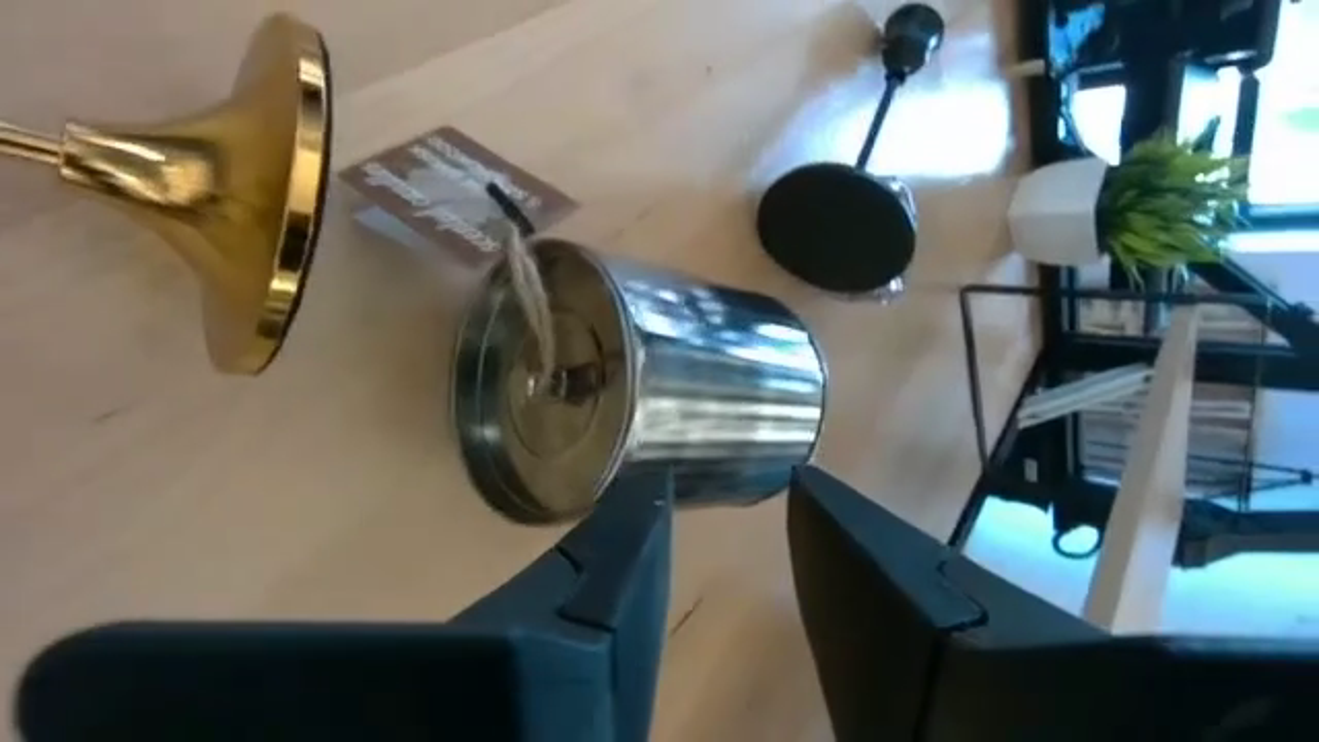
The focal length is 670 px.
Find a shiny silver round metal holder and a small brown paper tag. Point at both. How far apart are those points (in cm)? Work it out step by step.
Shiny silver round metal holder: at (627, 386), depth ≈ 15.4 cm
Small brown paper tag: at (440, 184), depth ≈ 19.2 cm
Offset in the image plane ≈ 8.1 cm
Depth offset = 19.2 - 15.4 = 3.8 cm
Distance = √(offset in the image plane² + depth offset²) = √(8.1² + 3.8²) = 8.9 cm
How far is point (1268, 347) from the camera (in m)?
0.605
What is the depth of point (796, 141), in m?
0.327
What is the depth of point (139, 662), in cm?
3.5
